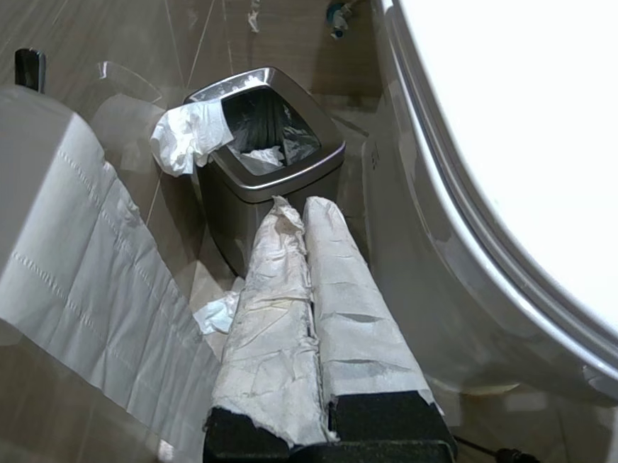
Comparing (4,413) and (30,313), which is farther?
(4,413)

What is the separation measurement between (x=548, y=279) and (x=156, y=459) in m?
0.581

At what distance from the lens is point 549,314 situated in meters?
0.359

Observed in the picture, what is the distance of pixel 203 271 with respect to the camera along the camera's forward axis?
0.831 meters

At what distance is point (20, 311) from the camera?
165 mm

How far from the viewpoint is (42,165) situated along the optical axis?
17.7 centimetres

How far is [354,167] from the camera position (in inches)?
40.03

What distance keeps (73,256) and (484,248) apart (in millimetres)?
318

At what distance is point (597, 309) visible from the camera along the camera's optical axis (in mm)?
339

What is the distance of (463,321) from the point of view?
1.567ft

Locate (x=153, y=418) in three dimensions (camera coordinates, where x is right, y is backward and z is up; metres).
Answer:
(-0.117, -0.329, -0.141)

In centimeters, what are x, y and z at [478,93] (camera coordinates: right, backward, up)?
(15.6, -45.4, 12.9)

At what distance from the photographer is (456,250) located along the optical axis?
0.420 m

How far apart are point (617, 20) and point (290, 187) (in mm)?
390

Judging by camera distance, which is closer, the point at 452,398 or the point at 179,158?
the point at 179,158

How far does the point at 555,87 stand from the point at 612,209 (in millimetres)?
141

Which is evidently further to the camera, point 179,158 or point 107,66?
point 179,158
